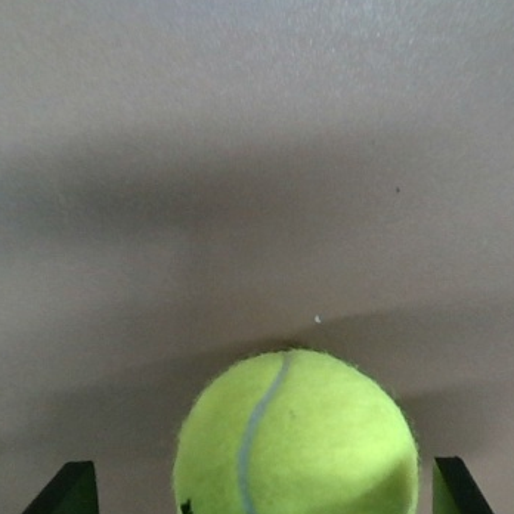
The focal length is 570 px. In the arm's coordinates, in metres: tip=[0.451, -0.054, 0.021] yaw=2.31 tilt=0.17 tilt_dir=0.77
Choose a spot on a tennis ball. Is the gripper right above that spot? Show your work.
Tennis ball: at (297, 477)
Going straight down, the gripper lands at: (265, 473)
Error right in the picture ≈ 0.009 m
Error up in the picture ≈ 0.016 m
Picture right, in the arm's axes = (cos(yaw), sin(yaw)) = (cos(2.31), sin(2.31)) = (-0.674, 0.739)
Picture up, in the arm's axes = (-sin(yaw), cos(yaw)) = (-0.739, -0.674)
Move = error right × picture right + error up × picture up = 0.009 × (-0.674, 0.739) + 0.016 × (-0.739, -0.674) = (-0.018, -0.004) m
New position = tip + move = (0.451, -0.054) + (-0.018, -0.004) = (0.433, -0.058) m
Distance to move = √((-0.018)² + (-0.004)²) = 0.018 m
Lined up (within 0.02 m)? 0.018 < 0.02, so yes
